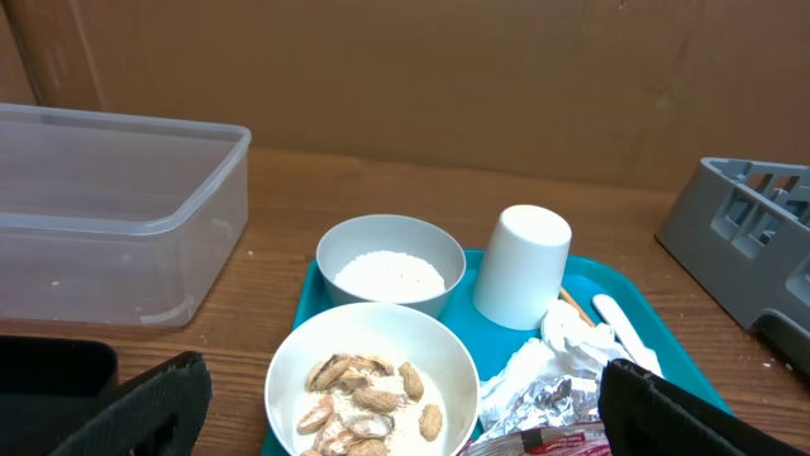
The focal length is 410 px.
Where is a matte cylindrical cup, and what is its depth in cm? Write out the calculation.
Pixel: (515, 293)
Endpoints: (504, 326), (543, 208)
Span in the image = sqrt((543 - 504)**2 + (326 - 208)**2) = 124 px
Actual span ~ 10.1 cm
Depth = focal length * actual span / span in the image = 410 * 10.1 / 124 = 33.4 cm
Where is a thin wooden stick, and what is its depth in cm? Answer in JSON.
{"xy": [563, 293], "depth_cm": 36.1}
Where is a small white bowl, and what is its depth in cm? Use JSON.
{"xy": [375, 328], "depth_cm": 28.3}
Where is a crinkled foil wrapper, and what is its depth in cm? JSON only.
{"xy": [558, 400], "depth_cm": 25.0}
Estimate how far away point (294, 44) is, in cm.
53.5
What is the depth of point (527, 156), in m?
0.604
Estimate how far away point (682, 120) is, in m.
0.570
